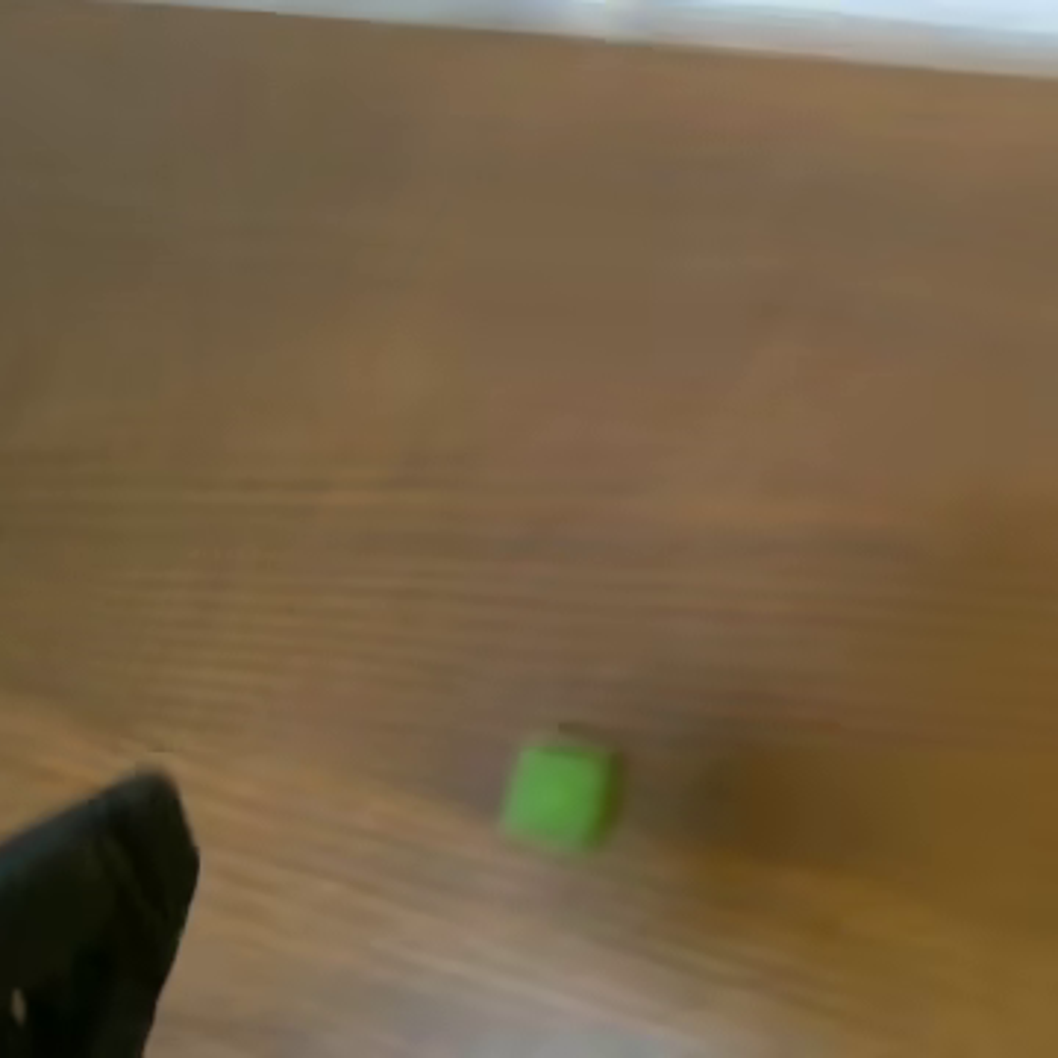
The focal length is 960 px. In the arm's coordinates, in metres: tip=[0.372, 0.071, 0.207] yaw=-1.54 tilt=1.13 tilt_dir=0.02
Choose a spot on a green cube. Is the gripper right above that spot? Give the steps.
Green cube: pixel (559, 794)
Spot straight below the gripper: (698, 1006)
Gap right in the picture ≈ -0.044 m
Gap up in the picture ≈ 0.058 m
Picture right, in the arm's axes = (cos(yaw), sin(yaw)) = (cos(-1.54), sin(-1.54)) = (0.031, -1.000)
Picture up, in the arm's axes = (-sin(yaw), cos(yaw)) = (1.000, 0.031)
Move = gap right × picture right + gap up × picture up = -0.044 × (0.031, -1.000) + 0.058 × (1.000, 0.031) = (0.057, 0.046) m
New position = tip + move = (0.372, 0.071) + (0.057, 0.046) = (0.429, 0.117) m
Distance to move = √(0.057² + 0.046²) = 0.073 m
Lined up (within 0.02 m)? 0.073 ≥ 0.02, so no
